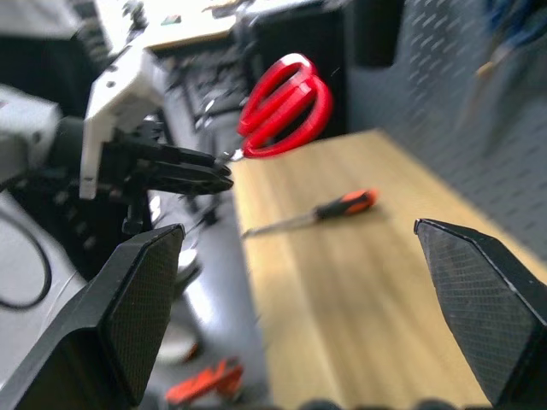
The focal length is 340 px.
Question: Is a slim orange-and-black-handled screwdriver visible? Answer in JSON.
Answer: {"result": true}

